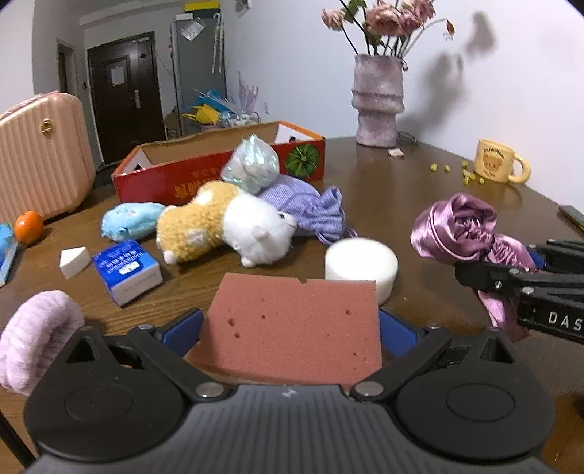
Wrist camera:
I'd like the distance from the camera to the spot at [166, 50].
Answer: 328.4 centimetres
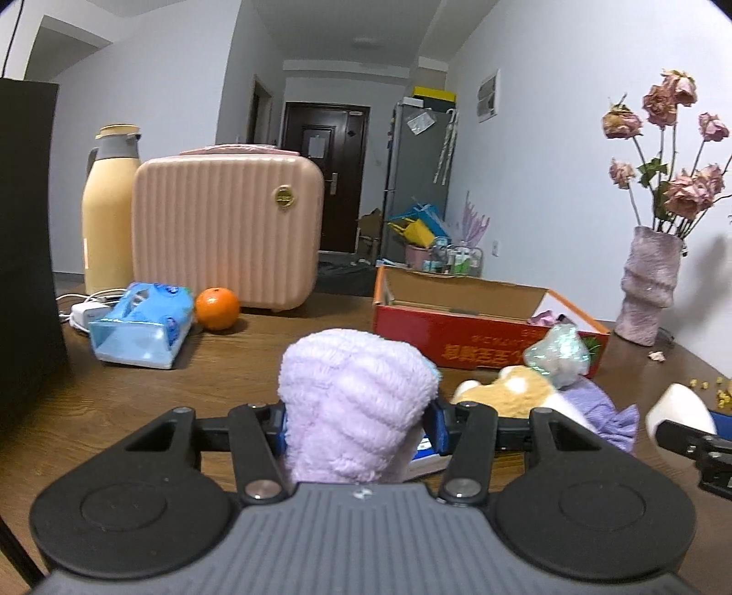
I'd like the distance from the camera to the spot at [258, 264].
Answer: 47.7 centimetres
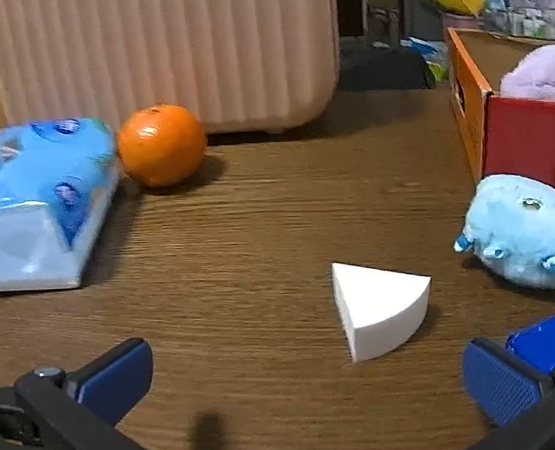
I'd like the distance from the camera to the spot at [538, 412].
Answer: 7.5 centimetres
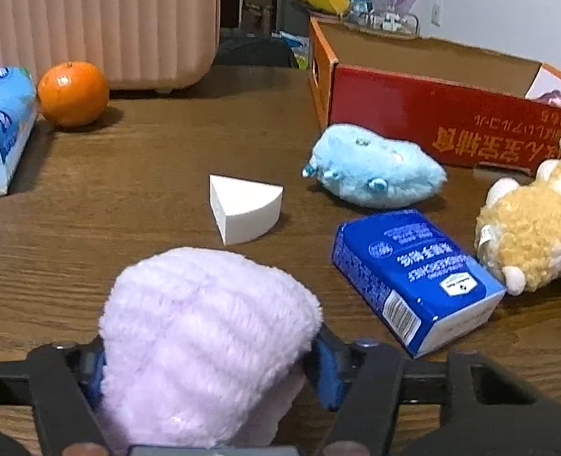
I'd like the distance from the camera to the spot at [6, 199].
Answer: 25.3 centimetres
